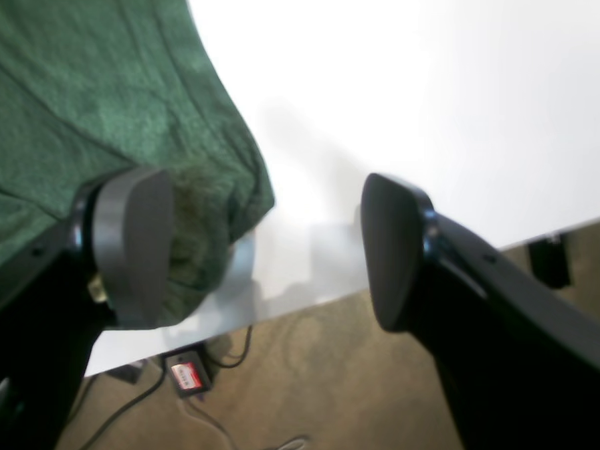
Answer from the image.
> From the camera, how far is the t-shirt near [1, 121]? No need to be exact.
16cm
> Give the depth of the point at [386, 387] relative to the camera. No need to be exact.
104cm
> Which of the point at [176, 333] or the point at [326, 443] is the shorter distance from the camera?
the point at [176, 333]
> From where the camera stands, is the point at [511, 206] or the point at [109, 189] closer?
the point at [109, 189]
> If I'm looking through this camera, how far away is the point at [271, 400]? No need to be exact.
101cm
> Find the distance between the point at [489, 267] and the camera. No need to be exact.
7cm
> Can you measure the point at [109, 189] to the t-shirt near [1, 121]? No need to be exact.
14cm
